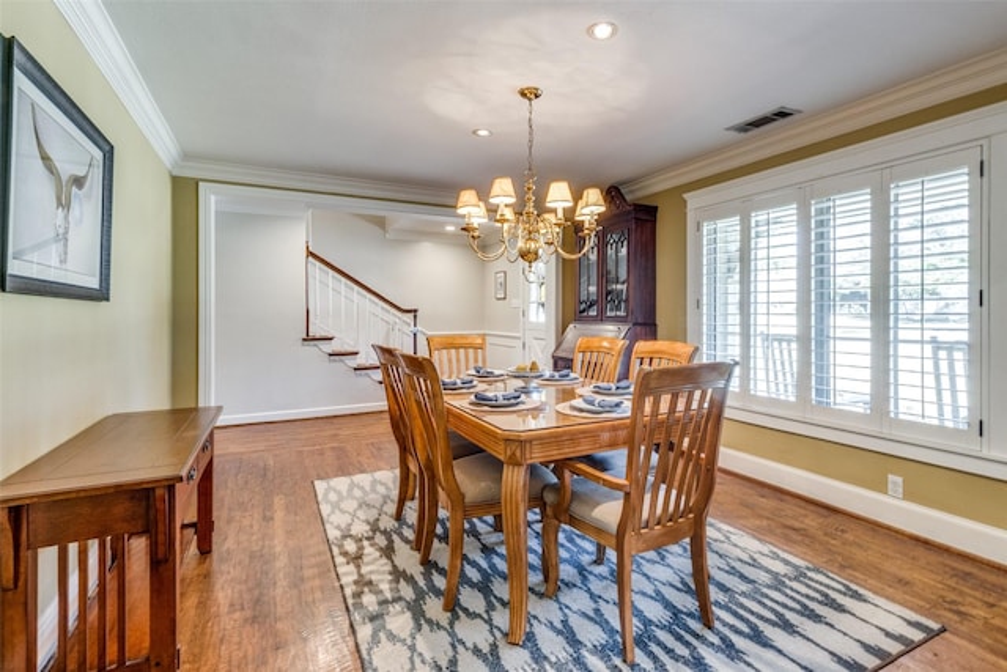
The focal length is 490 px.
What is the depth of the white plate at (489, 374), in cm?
310.9
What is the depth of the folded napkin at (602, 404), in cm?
212.6
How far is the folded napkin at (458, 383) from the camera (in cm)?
272.5
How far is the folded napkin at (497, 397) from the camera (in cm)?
223.2
